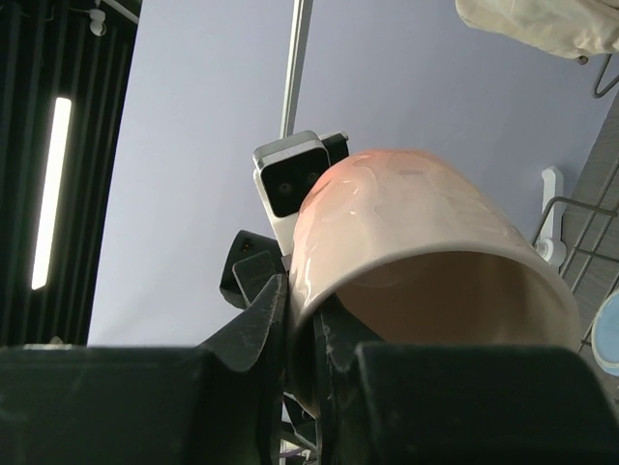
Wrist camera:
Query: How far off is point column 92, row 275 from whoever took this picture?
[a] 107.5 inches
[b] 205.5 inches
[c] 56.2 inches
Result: a
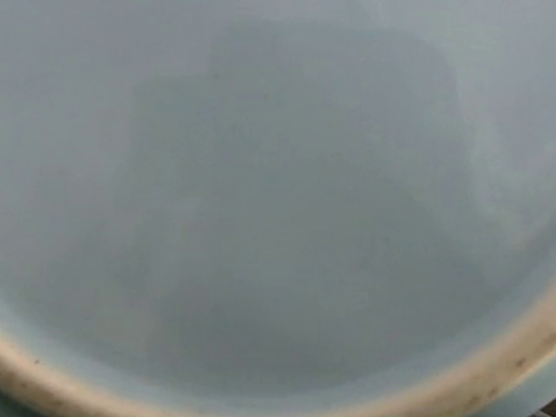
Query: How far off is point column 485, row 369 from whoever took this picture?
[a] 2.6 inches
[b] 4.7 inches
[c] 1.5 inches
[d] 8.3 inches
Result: a
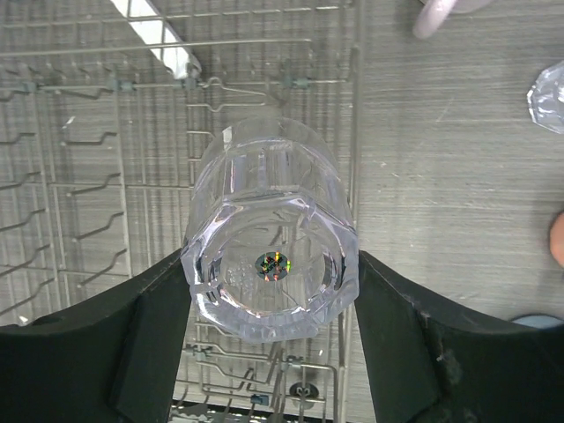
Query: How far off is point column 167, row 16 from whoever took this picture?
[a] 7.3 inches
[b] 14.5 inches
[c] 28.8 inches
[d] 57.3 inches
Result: b
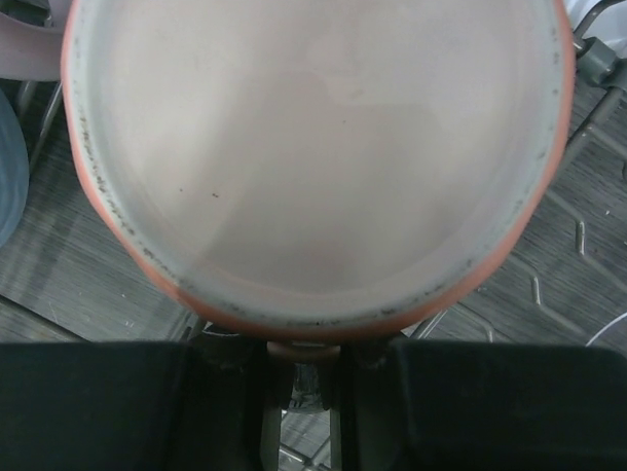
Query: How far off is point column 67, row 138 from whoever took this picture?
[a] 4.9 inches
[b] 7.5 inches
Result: b
